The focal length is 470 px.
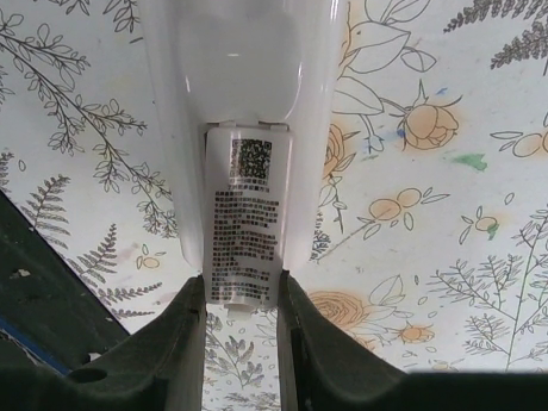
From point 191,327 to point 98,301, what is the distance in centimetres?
15.3

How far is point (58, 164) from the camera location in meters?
0.162

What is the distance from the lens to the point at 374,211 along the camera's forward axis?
18.2 cm

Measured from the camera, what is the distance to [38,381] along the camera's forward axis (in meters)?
0.034

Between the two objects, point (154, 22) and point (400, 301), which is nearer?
point (154, 22)

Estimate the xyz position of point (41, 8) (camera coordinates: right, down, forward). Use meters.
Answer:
(-0.062, -0.052, 0.123)

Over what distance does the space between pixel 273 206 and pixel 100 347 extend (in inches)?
7.57

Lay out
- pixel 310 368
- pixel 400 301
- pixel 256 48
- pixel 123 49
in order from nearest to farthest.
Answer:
pixel 310 368 → pixel 256 48 → pixel 123 49 → pixel 400 301

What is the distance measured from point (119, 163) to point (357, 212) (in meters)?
0.090

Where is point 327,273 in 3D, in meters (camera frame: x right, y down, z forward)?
(0.024, 0.031, 0.211)

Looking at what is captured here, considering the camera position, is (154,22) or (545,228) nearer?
(154,22)

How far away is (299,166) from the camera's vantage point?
0.432 feet

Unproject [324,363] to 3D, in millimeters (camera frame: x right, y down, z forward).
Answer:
(9, 27, 79)

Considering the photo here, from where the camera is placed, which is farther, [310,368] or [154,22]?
[154,22]

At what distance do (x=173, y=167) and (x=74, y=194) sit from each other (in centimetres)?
5.7

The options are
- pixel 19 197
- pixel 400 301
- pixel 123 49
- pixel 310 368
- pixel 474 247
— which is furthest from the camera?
pixel 400 301

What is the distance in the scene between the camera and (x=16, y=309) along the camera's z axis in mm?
238

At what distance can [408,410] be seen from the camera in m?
0.038

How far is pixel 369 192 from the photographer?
174mm

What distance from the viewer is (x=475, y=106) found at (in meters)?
0.148

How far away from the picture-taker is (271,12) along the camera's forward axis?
0.104 m

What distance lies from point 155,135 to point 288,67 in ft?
0.197

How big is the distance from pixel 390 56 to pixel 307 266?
10.1 centimetres
